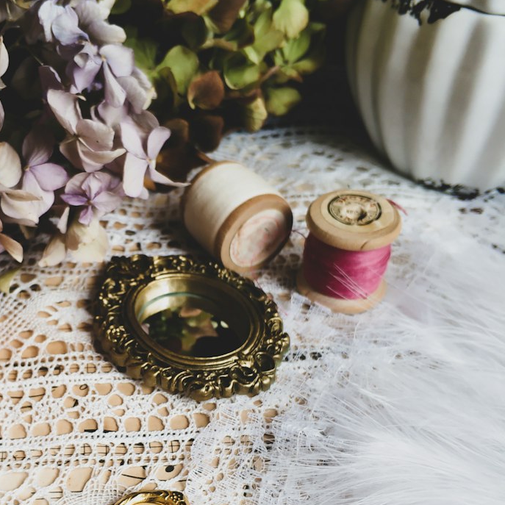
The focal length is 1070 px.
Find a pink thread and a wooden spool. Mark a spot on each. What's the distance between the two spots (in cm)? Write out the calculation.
Pink thread: pixel (343, 269), depth: about 38.9 cm
Wooden spool: pixel (351, 236), depth: about 37.5 cm
Difference in the image plane: about 1.1 cm
Depth difference = 38.9 - 37.5 = 1.4 cm
Distance = sqrt(difference in the image plane^2 + depth difference^2) = sqrt(1.1^2 + 1.4^2) = 1.8 cm
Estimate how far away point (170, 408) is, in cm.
36.5
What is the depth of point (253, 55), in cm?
43.1
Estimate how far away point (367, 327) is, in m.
0.392
